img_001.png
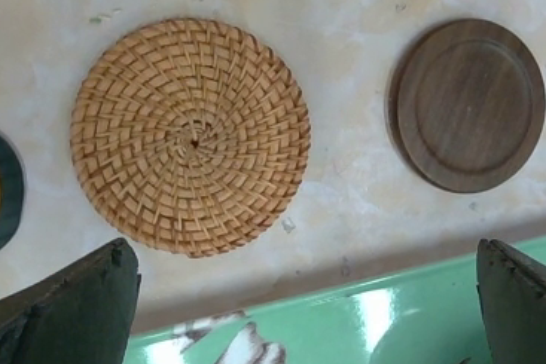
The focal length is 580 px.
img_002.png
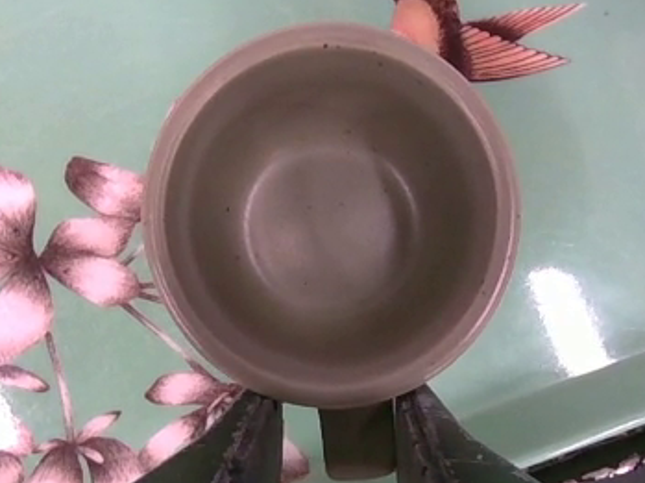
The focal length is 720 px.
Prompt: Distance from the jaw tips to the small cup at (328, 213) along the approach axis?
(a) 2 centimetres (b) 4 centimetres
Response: (a) 2 centimetres

